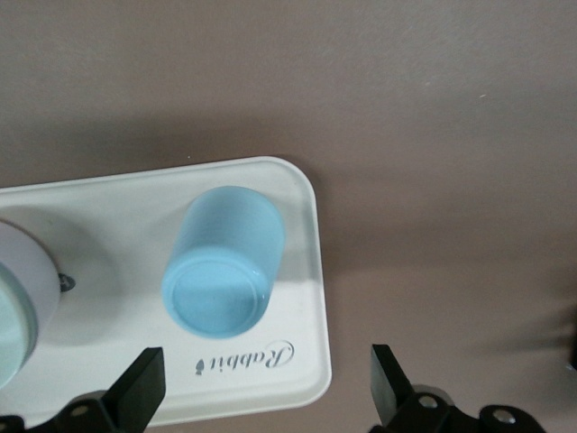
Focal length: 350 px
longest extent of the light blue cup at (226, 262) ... 0.099 metres
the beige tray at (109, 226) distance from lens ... 0.252 metres
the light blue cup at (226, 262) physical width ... 0.060 metres
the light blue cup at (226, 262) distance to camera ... 0.178 metres
